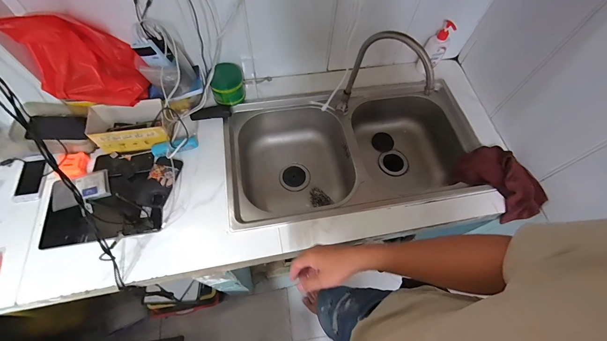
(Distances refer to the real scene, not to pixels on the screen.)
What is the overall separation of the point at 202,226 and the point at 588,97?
101.3 centimetres

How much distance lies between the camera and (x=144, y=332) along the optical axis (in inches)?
48.00

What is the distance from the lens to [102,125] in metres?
0.79

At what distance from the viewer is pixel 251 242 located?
0.70 metres

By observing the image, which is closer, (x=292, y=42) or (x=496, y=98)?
(x=292, y=42)

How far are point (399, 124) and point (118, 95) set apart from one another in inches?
35.65

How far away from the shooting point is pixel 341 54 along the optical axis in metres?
0.88

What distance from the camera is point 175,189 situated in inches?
28.66

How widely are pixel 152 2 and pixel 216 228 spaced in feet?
1.85

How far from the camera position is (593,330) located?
0.19 m

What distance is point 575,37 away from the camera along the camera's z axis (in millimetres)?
630

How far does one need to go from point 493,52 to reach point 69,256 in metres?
1.28

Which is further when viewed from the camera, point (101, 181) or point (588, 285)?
point (101, 181)

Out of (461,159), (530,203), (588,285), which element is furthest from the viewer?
(461,159)

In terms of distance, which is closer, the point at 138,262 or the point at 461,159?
the point at 138,262

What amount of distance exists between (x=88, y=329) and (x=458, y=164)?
4.900ft

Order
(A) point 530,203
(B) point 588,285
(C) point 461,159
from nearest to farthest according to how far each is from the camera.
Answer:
(B) point 588,285 < (A) point 530,203 < (C) point 461,159

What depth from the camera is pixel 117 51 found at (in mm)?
719

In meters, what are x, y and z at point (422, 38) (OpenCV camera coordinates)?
(0.369, -0.408, 0.863)

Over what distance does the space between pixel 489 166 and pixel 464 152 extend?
0.306ft

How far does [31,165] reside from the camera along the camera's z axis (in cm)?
75.3

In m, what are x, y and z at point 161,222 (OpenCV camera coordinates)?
(-0.357, 0.130, 0.701)

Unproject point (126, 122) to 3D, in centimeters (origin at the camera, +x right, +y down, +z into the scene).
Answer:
(-51.9, -13.9, 81.6)
